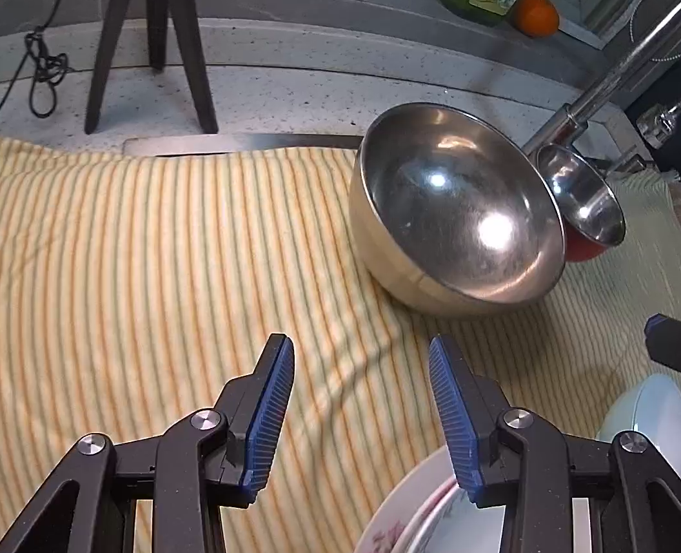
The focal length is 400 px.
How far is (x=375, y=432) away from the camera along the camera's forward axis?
21.7 centimetres

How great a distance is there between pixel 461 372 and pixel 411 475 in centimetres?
12.0

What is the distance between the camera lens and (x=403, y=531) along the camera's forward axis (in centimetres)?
17.6

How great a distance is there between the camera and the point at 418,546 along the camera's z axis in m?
0.150

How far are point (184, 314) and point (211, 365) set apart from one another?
33mm

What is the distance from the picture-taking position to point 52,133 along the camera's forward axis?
0.253m

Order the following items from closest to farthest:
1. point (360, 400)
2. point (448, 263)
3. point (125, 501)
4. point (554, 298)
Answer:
1. point (125, 501)
2. point (360, 400)
3. point (448, 263)
4. point (554, 298)

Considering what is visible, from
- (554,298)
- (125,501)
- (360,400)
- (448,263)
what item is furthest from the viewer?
(554,298)

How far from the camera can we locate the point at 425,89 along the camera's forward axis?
42.1 centimetres

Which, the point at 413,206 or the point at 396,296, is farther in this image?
the point at 413,206

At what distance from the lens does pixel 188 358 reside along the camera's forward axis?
0.201 meters

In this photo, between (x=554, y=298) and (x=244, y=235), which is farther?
(x=554, y=298)

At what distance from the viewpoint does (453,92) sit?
43.8 cm

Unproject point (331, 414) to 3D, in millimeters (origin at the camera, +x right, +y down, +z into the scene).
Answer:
(-6, 77, 211)

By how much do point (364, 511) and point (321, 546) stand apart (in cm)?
3.3

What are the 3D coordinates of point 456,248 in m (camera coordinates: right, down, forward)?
(0.077, -0.018, 0.255)

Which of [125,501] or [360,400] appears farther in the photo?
[360,400]

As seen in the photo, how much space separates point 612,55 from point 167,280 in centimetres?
80.1

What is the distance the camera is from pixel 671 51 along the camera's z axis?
41.6 cm

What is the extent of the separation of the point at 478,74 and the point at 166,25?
1.195 feet

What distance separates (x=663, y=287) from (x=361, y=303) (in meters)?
0.415

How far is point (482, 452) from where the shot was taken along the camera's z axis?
2.83 inches

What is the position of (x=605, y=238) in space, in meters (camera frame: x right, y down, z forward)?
(0.236, -0.030, 0.297)
